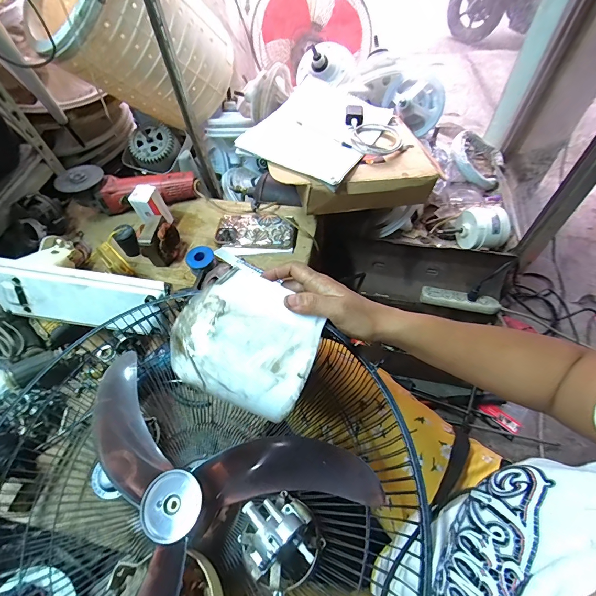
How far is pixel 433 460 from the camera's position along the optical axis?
0.456 metres

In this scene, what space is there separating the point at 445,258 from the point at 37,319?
0.849 metres

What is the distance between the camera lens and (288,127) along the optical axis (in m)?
0.759

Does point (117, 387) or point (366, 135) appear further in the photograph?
point (366, 135)

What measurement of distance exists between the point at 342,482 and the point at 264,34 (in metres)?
1.483

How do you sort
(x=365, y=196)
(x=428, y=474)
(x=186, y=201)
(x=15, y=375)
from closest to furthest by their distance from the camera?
(x=428, y=474)
(x=15, y=375)
(x=365, y=196)
(x=186, y=201)

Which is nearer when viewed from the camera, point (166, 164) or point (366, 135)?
point (366, 135)

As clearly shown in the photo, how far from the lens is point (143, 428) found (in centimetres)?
44.1

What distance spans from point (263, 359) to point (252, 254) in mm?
417

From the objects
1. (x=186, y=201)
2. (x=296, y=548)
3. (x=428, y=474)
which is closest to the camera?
(x=296, y=548)

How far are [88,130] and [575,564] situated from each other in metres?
1.133

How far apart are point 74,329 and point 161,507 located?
0.361 metres

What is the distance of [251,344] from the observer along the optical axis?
1.016 ft

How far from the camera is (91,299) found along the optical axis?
21.07 inches

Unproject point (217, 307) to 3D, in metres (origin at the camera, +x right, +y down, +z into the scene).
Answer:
(-0.074, 0.009, 0.315)

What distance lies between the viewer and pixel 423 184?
68.7 cm

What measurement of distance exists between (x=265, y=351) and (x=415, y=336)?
0.518 feet

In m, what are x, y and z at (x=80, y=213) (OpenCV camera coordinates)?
(-0.505, -0.197, 0.797)

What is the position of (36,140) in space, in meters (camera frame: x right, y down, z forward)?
(-0.581, -0.351, 0.761)

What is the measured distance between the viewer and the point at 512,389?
378 millimetres

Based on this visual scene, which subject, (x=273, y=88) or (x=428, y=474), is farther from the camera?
(x=273, y=88)

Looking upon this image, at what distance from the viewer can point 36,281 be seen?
1.721ft

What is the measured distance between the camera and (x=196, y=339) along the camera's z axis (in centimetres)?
30.7
